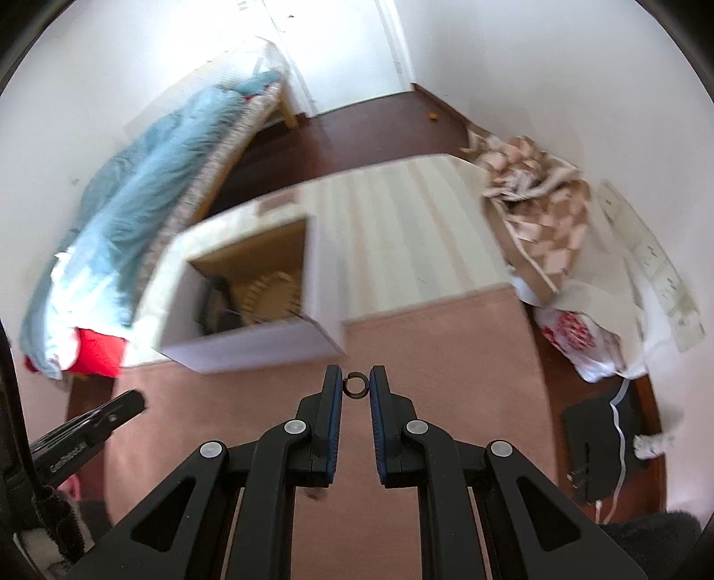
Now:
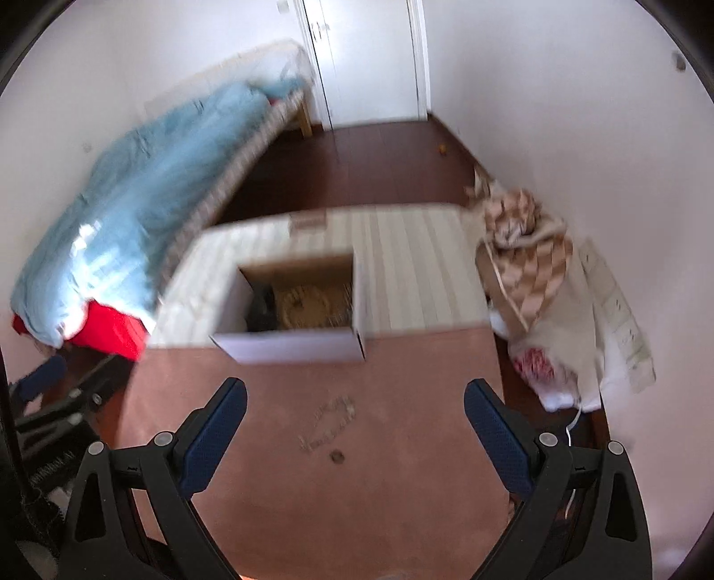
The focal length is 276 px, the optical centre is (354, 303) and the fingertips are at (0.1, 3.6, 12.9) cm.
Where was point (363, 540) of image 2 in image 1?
out of view
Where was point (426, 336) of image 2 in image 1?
[427, 312]
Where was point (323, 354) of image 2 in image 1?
[287, 352]
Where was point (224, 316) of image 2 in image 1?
[171, 321]
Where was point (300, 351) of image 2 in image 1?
[258, 352]
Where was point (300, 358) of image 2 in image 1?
[263, 360]
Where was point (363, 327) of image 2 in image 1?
[332, 312]
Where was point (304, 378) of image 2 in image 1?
[272, 385]
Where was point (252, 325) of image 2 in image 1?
[212, 327]
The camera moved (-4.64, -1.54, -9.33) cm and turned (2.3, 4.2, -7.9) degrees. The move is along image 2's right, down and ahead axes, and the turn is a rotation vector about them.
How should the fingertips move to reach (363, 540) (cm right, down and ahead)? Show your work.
Same point in image 1: out of view, so can't triangulate
Estimated depth ≈ 20.7 cm
Right of the camera ≈ 0.9 cm
Down from the camera ≈ 24.6 cm
From the fingertips = (right, down, depth) - fingertips = (0.9, 24.6, 20.7) - (0.1, 3.6, 12.9) = (0.8, 21.0, 7.8) cm
Between the fingers? no
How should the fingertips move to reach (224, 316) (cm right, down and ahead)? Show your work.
Same point in image 1: (171, 321)
Lens distortion: too large to triangulate
Estimated depth ≈ 32.8 cm
Right of the camera ≈ -16.9 cm
Down from the camera ≈ 1.6 cm
From the fingertips = (right, down, depth) - fingertips = (-16.9, 1.6, 32.8) - (0.1, 3.6, 12.9) = (-17.0, -2.0, 19.9) cm
Between the fingers? no
